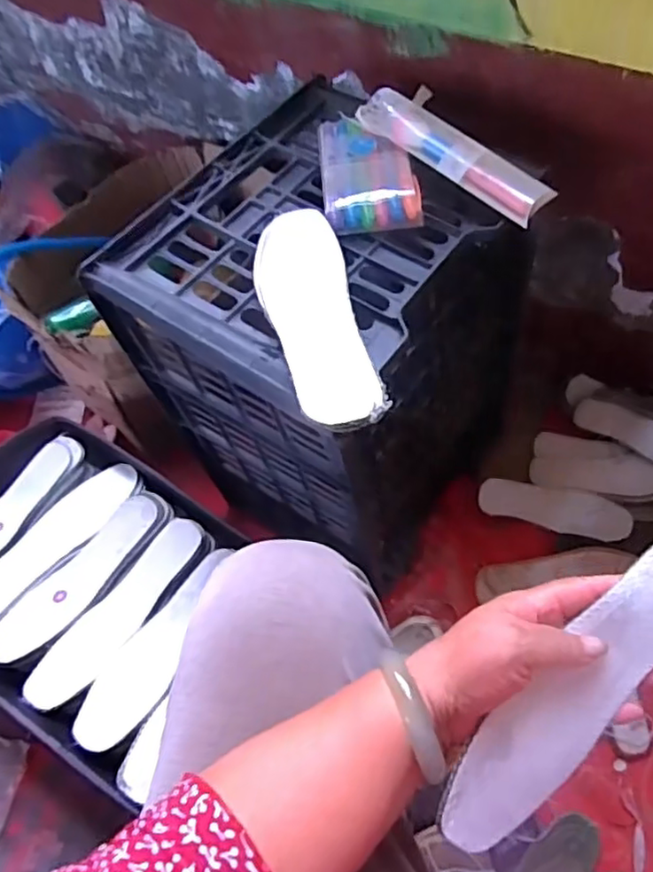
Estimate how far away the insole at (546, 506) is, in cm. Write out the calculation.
Opposite edges: (478, 493), (633, 525)
True size ~ 22.4 cm
Size in the image = sqrt((633 - 478)**2 + (525 - 493)**2) = 158 px
Focal length ~ 630 px
Distance from the camera = focal length * true size / size in the image = 630 * 22.4 / 158 = 89.3 cm
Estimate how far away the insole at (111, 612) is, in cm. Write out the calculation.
Opposite edges: (196, 523), (34, 706)
True size ~ 26.9 cm
Size in the image = sqrt((196 - 34)**2 + (706 - 523)**2) = 244 px
Distance from the camera = focal length * true size / size in the image = 630 * 26.9 / 244 = 69.5 cm
